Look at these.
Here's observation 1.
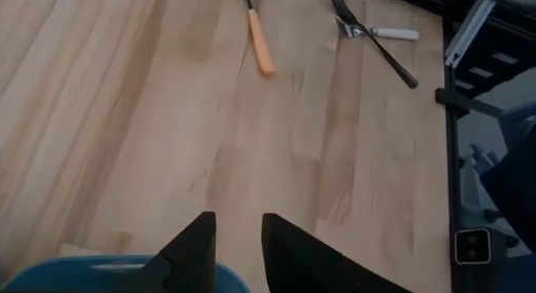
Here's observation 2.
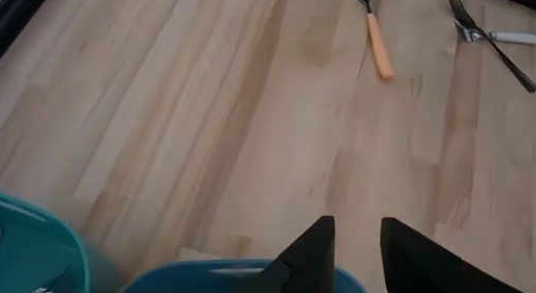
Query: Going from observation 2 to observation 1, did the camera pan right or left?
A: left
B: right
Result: B: right
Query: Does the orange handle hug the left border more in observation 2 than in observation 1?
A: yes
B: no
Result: B: no
